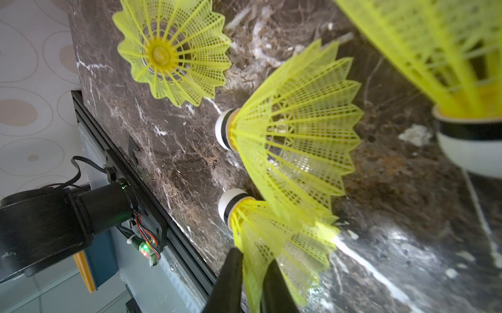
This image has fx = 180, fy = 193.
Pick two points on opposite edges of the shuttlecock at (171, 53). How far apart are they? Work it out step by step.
Physical size ~ 6.2 cm
Edges: (119, 53), (224, 53)
Size in the image = 224 - 119 = 105 px
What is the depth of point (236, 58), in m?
0.119
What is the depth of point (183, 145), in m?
0.184
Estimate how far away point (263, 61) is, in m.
0.108
